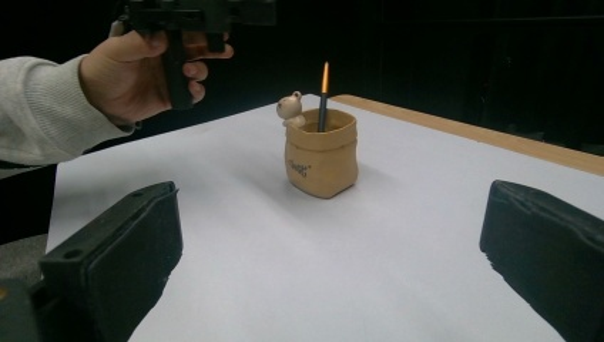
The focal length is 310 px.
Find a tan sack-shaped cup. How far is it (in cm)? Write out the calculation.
Position in the image: (321, 167)
Endpoints: (285, 153), (355, 153)
Span in pixels = 355 - 285 = 70 px
Actual span ≈ 7.5 cm
Depth = focal length * actual span / span in pixels = 310 * 7.5 / 70 = 33.2 cm
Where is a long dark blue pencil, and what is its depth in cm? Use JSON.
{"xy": [324, 120], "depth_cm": 33.9}
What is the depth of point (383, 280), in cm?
23.3
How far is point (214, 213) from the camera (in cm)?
33.1
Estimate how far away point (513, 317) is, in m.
0.198
